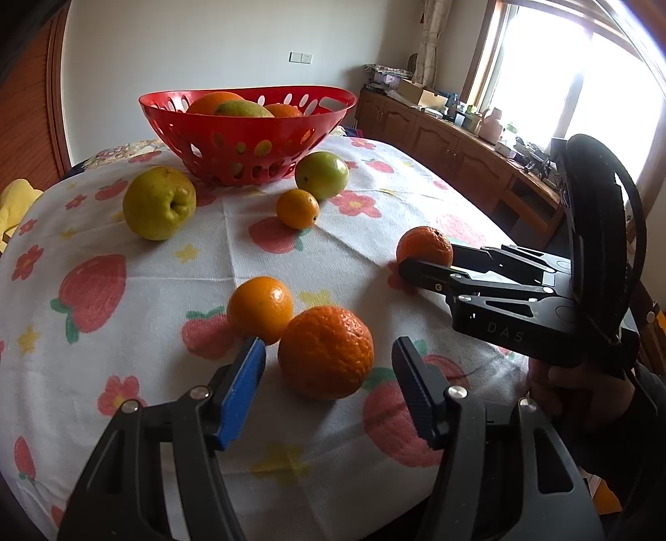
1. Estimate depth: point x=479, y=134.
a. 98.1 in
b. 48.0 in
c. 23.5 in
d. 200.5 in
b.
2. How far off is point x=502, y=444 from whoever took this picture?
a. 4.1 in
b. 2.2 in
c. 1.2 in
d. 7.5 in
b.
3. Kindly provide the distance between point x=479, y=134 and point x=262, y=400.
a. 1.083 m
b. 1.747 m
b.
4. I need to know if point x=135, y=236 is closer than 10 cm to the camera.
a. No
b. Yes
a.
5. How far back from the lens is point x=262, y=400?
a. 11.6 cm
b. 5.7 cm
a.
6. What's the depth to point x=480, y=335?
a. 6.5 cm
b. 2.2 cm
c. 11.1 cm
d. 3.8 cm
c.
